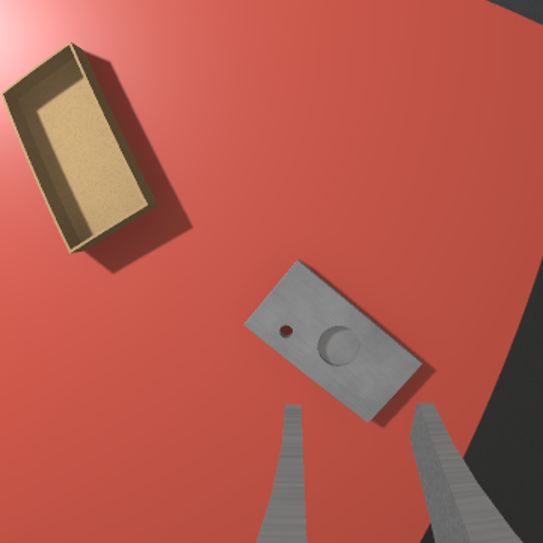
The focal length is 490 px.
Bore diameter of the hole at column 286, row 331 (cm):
1.3
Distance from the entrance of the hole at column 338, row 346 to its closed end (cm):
0.7
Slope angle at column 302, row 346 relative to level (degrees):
0
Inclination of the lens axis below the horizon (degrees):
82
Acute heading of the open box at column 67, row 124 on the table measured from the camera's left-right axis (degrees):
62
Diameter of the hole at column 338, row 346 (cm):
4.0
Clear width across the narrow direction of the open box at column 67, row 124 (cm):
8.9
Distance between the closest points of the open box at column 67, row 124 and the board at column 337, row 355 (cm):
13.8
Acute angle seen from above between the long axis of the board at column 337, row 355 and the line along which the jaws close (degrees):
38
